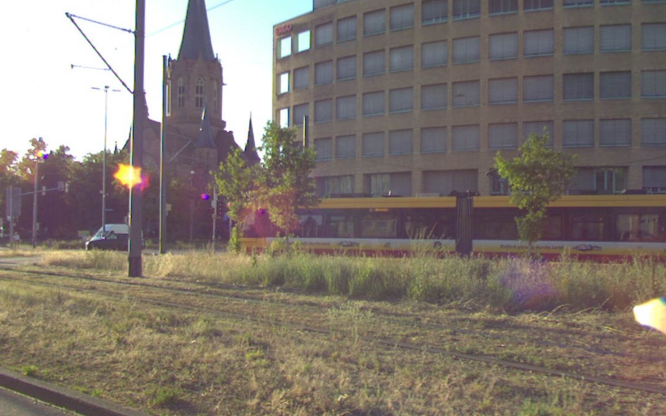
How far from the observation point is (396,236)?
100 feet

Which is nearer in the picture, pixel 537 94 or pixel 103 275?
pixel 103 275

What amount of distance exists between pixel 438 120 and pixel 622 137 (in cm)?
1385

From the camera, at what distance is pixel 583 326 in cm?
876

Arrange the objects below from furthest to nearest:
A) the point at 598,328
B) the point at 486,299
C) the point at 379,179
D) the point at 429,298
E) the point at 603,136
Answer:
the point at 379,179 → the point at 603,136 → the point at 429,298 → the point at 486,299 → the point at 598,328

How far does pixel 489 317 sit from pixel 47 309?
285 inches

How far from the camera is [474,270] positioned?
12824 millimetres

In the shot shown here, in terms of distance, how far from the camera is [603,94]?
46723mm

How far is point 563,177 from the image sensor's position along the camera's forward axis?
20.2 metres

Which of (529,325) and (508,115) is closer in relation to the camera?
(529,325)

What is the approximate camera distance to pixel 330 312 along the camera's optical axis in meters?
10.6

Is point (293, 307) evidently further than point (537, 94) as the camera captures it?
No

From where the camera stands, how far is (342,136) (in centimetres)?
5499

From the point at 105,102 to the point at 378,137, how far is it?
25303 mm

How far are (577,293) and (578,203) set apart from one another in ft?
64.4

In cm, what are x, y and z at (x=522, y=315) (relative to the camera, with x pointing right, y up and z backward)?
(305, -168, -977)

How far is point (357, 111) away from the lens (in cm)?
5410

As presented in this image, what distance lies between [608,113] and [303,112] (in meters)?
26.6

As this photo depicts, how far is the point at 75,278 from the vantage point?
1743 centimetres

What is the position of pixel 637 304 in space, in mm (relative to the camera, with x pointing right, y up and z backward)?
(4630, -1428, -9305)

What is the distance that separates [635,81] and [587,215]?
77.5 ft

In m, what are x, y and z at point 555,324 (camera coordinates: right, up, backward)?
(3.25, -1.65, -8.86)

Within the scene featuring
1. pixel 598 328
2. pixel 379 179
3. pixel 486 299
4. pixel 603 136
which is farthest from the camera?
pixel 379 179
